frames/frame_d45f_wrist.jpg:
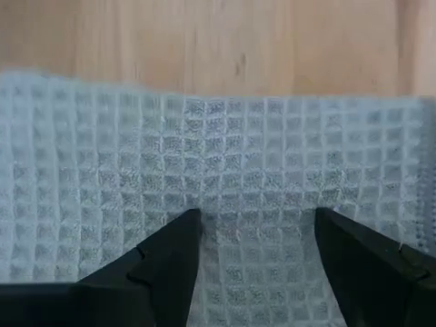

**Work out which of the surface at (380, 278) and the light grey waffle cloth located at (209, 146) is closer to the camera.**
The surface at (380, 278)

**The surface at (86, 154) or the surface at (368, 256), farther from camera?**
The surface at (86, 154)

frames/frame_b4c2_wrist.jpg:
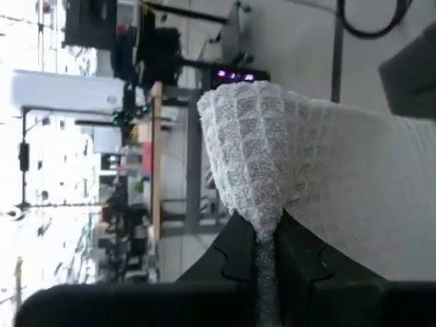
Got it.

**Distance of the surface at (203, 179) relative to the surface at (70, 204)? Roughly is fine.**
99 inches

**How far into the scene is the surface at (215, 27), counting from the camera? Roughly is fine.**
127 inches

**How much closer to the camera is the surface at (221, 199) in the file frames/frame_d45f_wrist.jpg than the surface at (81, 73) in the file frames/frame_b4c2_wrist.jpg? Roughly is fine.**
155 inches

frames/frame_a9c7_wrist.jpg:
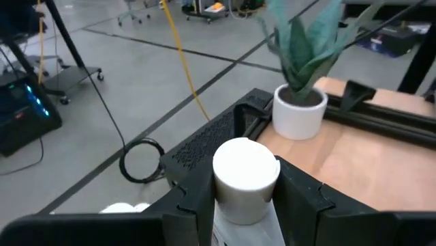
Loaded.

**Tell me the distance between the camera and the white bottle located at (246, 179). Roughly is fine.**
3 inches

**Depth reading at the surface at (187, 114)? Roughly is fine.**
75 inches

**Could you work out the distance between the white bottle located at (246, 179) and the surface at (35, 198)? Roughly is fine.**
71 inches

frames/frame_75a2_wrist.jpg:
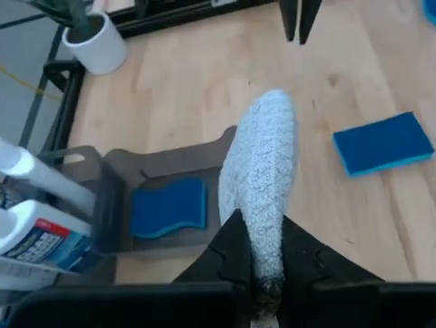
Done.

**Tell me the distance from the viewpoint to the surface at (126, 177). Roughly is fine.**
17 inches

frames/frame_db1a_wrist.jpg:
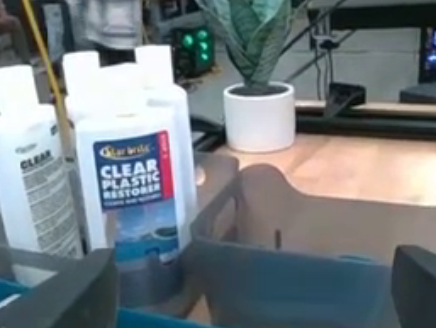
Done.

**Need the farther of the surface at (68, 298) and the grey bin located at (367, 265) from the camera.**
The grey bin located at (367, 265)

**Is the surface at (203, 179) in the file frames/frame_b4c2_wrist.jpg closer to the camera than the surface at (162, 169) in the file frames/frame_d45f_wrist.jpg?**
Nope

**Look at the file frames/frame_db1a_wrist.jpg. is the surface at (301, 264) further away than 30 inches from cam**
Nope

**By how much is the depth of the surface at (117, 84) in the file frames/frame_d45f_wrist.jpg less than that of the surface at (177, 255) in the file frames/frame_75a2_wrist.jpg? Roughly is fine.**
10 inches

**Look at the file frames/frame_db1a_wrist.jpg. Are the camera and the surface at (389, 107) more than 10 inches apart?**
Yep

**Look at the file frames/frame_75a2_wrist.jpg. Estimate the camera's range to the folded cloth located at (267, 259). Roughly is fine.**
3 inches

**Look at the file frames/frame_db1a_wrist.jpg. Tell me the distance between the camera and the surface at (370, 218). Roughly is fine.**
17 inches

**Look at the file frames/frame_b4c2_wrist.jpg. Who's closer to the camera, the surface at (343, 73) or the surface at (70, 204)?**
The surface at (343, 73)

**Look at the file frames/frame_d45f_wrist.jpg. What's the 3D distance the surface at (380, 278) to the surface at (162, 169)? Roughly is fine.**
3 inches

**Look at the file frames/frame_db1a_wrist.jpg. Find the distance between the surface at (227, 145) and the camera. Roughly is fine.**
29 inches

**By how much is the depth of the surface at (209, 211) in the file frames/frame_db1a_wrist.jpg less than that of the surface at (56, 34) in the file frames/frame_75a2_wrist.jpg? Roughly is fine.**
74 inches

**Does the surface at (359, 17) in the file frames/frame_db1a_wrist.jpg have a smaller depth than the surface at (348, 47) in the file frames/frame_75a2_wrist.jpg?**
Nope

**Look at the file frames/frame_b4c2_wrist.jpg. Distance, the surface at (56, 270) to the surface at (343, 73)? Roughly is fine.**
173 inches

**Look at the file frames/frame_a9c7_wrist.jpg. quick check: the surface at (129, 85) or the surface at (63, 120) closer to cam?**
The surface at (63, 120)

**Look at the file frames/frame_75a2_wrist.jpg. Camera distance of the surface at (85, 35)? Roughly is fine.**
21 inches

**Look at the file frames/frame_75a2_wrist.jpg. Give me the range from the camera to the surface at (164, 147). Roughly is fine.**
19 inches

